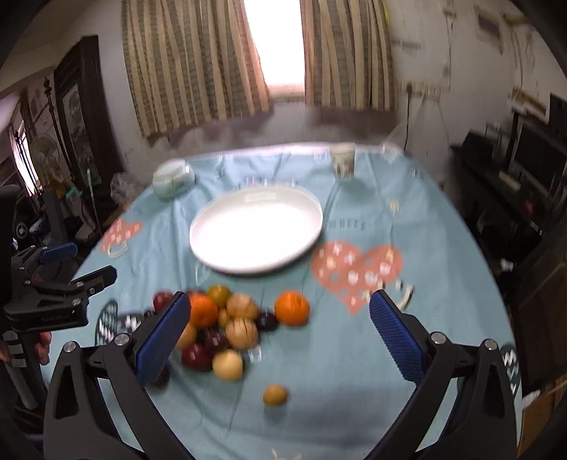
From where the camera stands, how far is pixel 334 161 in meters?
0.517

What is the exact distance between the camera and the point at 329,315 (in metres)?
0.275

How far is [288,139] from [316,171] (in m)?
0.690

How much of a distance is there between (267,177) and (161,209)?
1.033ft

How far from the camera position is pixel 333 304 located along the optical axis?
11.30 inches

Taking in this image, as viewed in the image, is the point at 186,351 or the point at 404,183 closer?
the point at 186,351

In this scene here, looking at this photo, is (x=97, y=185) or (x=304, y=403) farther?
(x=97, y=185)

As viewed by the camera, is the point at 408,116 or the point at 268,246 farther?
the point at 408,116

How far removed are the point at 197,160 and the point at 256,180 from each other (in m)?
0.353

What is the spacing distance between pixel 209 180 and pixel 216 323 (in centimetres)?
47.5

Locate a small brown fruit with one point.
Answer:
(274, 394)

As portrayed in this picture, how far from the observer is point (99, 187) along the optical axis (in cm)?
126.4

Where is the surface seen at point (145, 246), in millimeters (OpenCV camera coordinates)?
(-309, 36, 429)

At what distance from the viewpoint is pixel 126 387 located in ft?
0.129

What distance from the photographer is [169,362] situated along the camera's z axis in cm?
23.2

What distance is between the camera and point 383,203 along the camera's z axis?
0.429m

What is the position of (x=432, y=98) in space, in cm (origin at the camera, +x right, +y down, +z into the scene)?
(84.3, -73.7, 81.6)

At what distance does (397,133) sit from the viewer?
0.989 metres
